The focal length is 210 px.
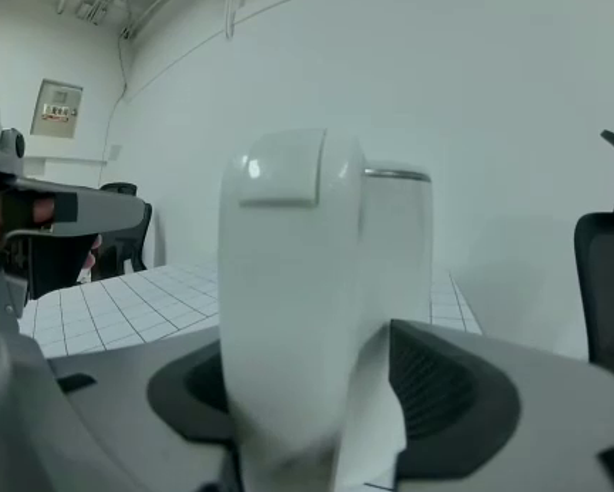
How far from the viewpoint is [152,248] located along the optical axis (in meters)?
1.419

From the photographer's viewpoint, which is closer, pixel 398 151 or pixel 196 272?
pixel 398 151

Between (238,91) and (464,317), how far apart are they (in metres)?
1.188

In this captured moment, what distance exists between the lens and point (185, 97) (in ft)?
3.378

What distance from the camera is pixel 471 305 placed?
0.595m

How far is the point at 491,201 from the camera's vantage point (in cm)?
51.1

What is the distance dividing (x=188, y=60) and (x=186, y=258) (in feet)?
4.108

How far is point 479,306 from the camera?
1.910 ft

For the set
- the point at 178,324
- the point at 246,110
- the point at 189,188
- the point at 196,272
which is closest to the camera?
the point at 178,324

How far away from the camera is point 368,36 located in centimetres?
54.9

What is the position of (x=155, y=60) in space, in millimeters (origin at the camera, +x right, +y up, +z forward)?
(-1263, 1418, 1158)

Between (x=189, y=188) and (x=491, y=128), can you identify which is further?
(x=189, y=188)

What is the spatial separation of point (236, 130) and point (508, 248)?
1.171 m

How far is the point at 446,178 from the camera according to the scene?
0.561 meters

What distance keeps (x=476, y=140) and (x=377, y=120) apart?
332 mm

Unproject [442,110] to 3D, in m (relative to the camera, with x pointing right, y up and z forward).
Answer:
(0.427, 0.424, 0.515)

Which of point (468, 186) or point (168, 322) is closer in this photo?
point (168, 322)

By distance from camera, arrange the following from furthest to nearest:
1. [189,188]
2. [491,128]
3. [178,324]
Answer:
[189,188]
[491,128]
[178,324]

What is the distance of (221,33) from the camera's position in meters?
0.840

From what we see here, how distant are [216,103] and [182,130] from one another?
313 mm

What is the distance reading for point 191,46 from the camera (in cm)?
96.0

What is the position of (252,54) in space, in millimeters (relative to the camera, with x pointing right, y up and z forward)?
(-286, 898, 781)

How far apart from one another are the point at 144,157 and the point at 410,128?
174.5 centimetres
